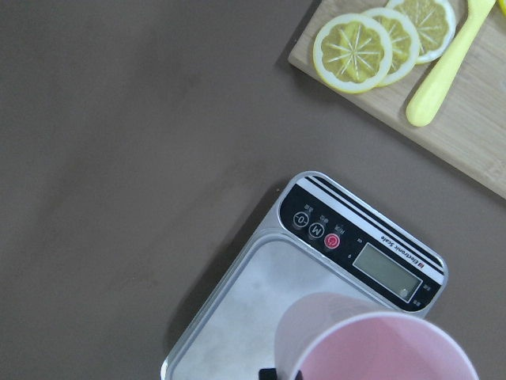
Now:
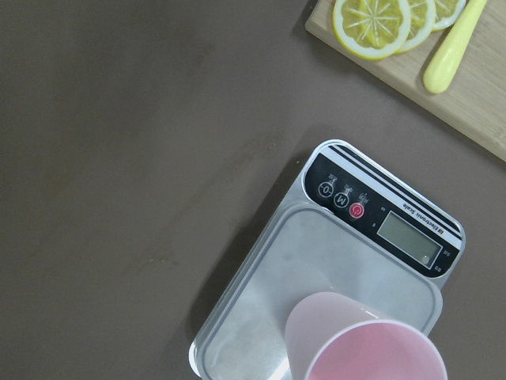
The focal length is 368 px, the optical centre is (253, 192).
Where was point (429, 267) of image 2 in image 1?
[407, 301]
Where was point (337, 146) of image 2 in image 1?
[314, 178]
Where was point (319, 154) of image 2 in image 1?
[295, 185]
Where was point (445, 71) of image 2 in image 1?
[429, 104]
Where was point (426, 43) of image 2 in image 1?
[410, 76]
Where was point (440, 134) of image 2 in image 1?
[427, 166]
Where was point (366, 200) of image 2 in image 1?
[342, 231]
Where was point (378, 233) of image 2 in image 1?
[353, 264]
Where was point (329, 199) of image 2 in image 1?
[304, 228]
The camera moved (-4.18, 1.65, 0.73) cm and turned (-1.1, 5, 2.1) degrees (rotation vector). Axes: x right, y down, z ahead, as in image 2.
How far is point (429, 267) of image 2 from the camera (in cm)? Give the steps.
Same point in image 1: (407, 301)
Lens distortion: small
Without the rotation = (407, 301) rotated by (1.1, -5, -2.1) degrees = (373, 285)
Shift in x = 373 - 429 = -56 px
Pixels from centre = 373 - 253 = 120 px
Depth = (focal length × move right - pixels from centre × move ahead) / shift = (368 × (-4.18) - 120 × 0.73) / (-56) = (-1538.24 - 87.6) / (-56) = -1625.84 / (-56) = 29.0 cm
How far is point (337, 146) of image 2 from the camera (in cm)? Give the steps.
Same point in image 1: (314, 178)
Lens distortion: small
Without the rotation = (314, 178) rotated by (1.1, -5, -2.1) degrees = (281, 169)
Shift in x = 281 - 337 = -56 px
Pixels from centre = 281 - 253 = 28 px
Depth = (focal length × move right - pixels from centre × move ahead) / shift = (368 × (-4.18) - 28 × 0.73) / (-56) = (-1538.24 - 20.44) / (-56) = -1558.68 / (-56) = 27.8 cm
